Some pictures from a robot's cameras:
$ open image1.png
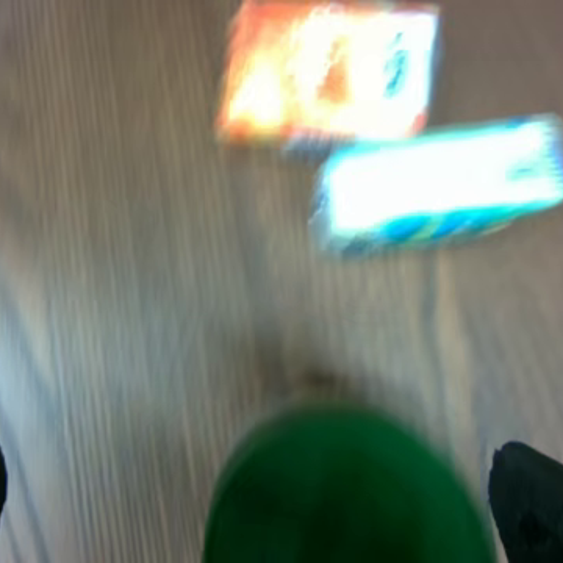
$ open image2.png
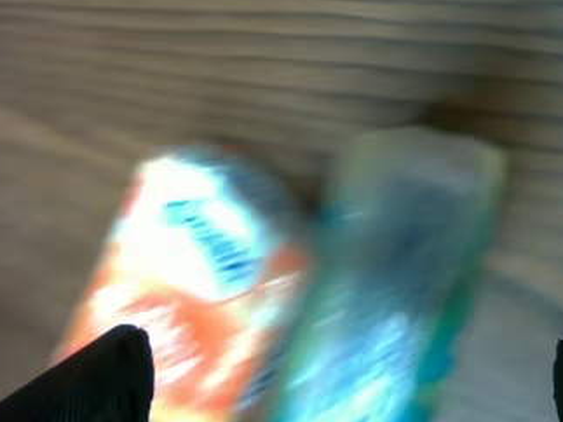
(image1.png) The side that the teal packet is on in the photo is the right.
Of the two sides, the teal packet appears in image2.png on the right.
